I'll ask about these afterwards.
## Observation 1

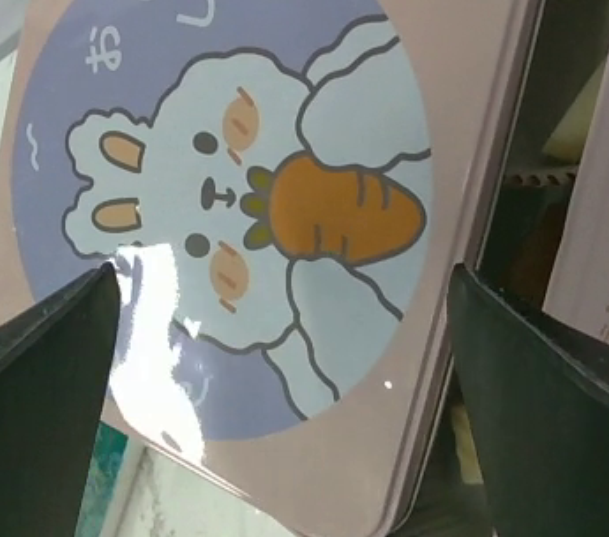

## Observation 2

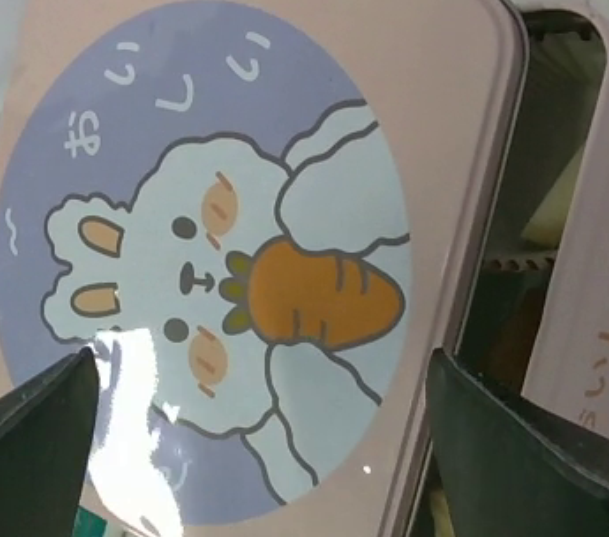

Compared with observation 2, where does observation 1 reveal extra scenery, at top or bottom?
bottom

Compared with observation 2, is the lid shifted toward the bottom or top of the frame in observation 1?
top

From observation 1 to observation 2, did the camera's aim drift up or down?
up

